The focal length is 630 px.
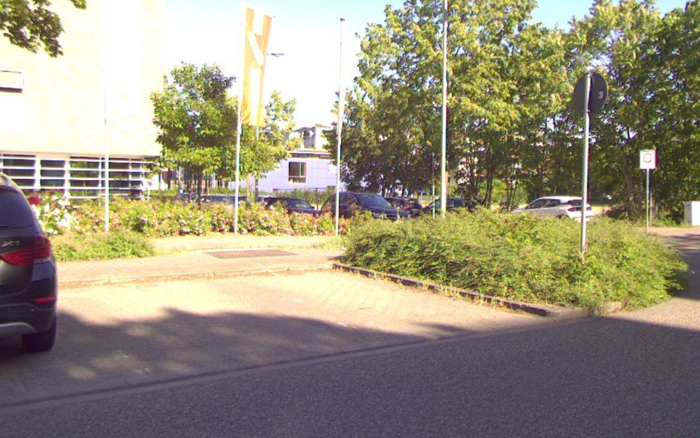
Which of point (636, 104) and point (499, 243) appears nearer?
point (499, 243)

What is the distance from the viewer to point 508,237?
30.9 ft

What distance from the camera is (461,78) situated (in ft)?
66.1

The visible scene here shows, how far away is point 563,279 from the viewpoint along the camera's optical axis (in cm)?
849

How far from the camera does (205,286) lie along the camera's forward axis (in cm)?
857

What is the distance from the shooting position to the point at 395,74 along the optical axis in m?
22.3

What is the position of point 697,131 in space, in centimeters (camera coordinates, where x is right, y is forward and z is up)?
(1504, 2861, 367)

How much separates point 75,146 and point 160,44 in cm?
486

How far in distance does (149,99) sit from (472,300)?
1335cm

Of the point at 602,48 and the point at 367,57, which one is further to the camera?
the point at 602,48

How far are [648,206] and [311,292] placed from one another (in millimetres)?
26062

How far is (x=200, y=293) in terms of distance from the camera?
26.8 feet

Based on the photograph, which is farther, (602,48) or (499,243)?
(602,48)

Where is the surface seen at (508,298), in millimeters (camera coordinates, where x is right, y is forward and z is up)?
(1970, 8220, -953)

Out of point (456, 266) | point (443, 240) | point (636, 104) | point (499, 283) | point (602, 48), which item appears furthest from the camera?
point (602, 48)

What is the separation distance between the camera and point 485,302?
8.29 m

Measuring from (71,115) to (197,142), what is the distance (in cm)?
562

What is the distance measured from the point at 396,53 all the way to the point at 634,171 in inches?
643

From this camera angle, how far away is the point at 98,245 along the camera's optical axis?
10875mm

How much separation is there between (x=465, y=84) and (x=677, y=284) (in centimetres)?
1074

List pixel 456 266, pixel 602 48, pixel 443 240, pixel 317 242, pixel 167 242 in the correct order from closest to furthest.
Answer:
pixel 456 266 → pixel 443 240 → pixel 167 242 → pixel 317 242 → pixel 602 48

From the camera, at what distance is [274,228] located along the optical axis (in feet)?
55.3

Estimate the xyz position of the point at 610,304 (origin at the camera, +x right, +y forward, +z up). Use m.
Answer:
(3.34, 8.55, -1.05)
